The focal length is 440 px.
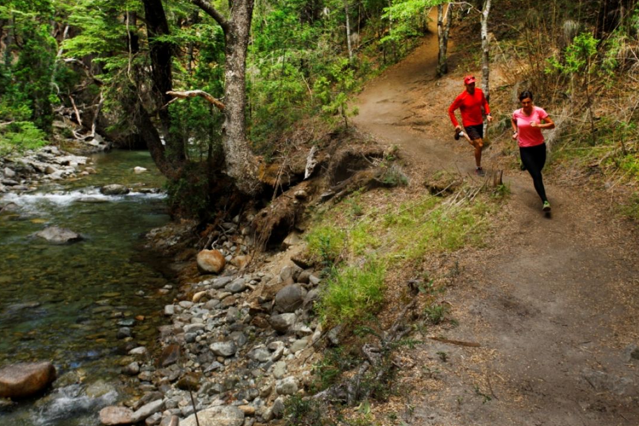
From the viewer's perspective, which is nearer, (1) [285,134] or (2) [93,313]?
(2) [93,313]

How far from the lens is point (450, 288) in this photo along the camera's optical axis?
5.71 meters

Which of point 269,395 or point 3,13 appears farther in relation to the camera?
point 3,13

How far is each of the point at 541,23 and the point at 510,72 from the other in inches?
55.0

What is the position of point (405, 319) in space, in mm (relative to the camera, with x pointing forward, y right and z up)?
(5346, 1047, -1300)

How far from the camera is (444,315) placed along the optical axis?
17.2 feet

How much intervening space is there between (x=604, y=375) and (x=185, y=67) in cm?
1386

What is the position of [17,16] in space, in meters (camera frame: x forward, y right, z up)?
(21.42, -14.88, 9.69)

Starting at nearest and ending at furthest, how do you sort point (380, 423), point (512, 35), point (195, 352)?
point (380, 423), point (195, 352), point (512, 35)

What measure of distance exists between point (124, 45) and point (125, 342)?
946 centimetres

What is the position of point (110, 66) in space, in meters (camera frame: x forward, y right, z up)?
(11.54, -5.53, 3.87)

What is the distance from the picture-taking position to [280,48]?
13507mm

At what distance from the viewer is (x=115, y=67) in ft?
41.2

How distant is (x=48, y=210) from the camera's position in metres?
14.5

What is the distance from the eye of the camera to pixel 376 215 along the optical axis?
8511 millimetres

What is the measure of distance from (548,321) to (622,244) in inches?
90.9

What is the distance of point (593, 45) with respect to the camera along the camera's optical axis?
8350 millimetres

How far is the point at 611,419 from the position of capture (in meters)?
3.68

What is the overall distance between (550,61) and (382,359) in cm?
812

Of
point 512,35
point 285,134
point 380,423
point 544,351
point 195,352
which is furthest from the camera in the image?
point 512,35

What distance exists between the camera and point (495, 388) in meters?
4.11

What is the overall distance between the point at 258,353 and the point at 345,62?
8.93 meters

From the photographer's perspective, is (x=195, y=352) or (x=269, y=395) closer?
(x=269, y=395)
